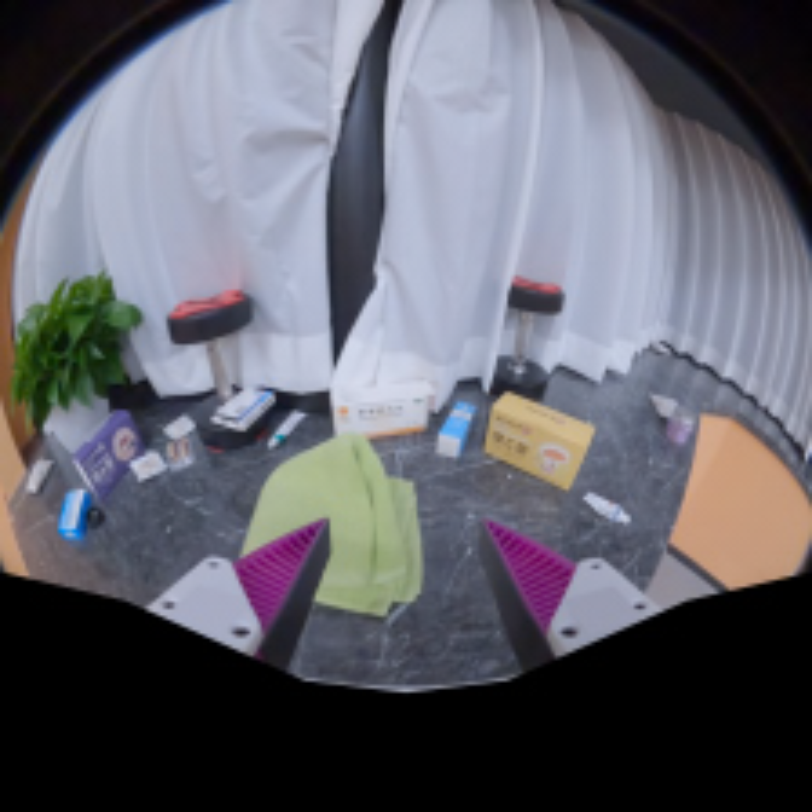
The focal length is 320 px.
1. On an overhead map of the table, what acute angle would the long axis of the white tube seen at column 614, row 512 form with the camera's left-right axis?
54 deg
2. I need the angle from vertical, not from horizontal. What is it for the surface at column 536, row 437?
3 deg
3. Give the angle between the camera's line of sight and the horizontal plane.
32 deg
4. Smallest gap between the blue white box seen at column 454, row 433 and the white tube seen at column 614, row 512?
22.6 centimeters
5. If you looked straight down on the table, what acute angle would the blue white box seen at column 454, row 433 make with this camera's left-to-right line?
63 deg
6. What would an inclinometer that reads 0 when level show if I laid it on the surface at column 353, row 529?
1 deg
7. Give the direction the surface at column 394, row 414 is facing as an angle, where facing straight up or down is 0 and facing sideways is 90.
86 deg
